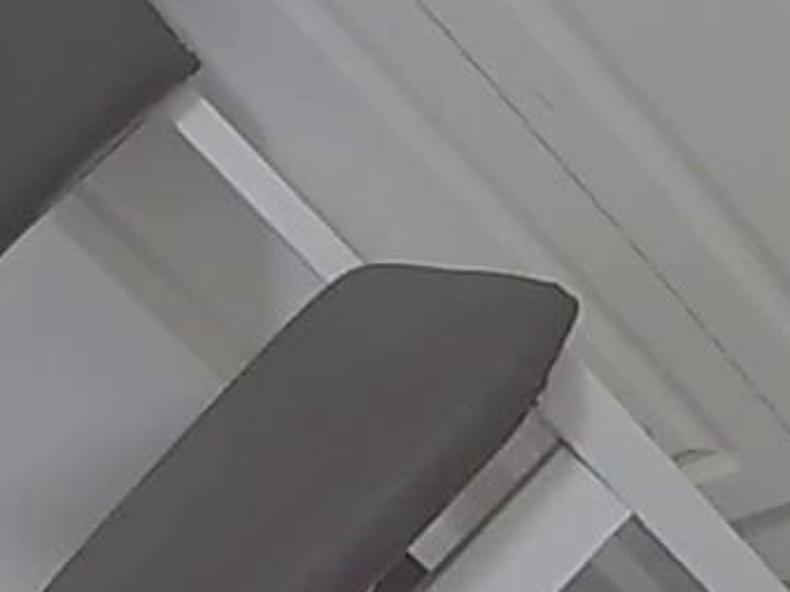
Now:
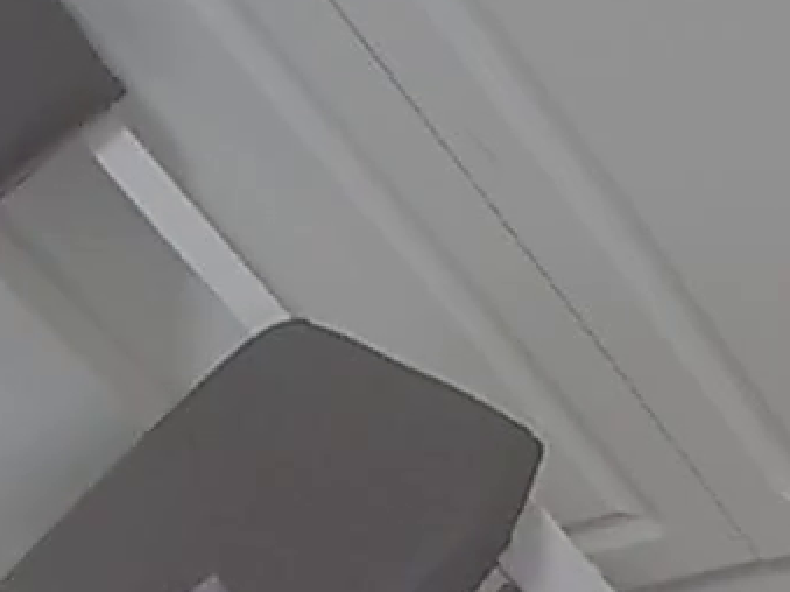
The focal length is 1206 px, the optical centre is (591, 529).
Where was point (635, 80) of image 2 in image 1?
[666, 9]
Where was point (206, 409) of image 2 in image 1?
[278, 354]
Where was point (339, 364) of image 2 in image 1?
[400, 285]
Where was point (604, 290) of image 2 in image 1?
[659, 220]
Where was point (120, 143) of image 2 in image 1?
[199, 113]
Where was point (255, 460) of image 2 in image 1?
[324, 369]
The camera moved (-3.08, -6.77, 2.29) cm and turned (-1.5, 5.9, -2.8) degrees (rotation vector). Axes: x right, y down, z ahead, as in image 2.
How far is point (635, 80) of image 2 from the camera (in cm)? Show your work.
Match in image 1: (666, 9)
Lens distortion: too large to triangulate
Depth by eye ~ 59.5 cm
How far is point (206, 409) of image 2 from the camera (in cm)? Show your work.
Match in image 1: (278, 354)
Lens distortion: too large to triangulate
Depth by eye ~ 63.7 cm
